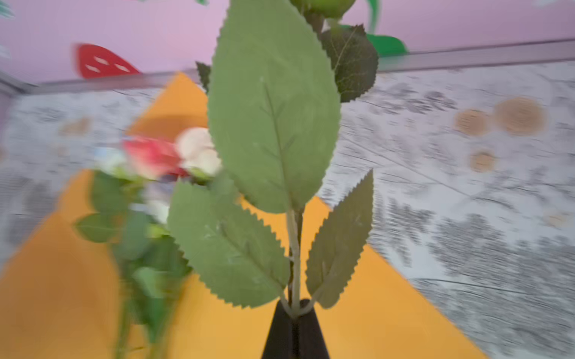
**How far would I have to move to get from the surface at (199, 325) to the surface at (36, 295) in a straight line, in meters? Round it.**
0.27

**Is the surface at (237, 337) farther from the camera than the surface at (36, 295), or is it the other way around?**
surface at (36, 295)

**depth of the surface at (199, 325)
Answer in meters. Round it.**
0.29

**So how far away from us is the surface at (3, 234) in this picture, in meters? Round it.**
0.44

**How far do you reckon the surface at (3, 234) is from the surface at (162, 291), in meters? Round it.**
0.37

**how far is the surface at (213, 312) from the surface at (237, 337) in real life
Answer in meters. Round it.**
0.04

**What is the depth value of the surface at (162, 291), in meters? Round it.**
0.28

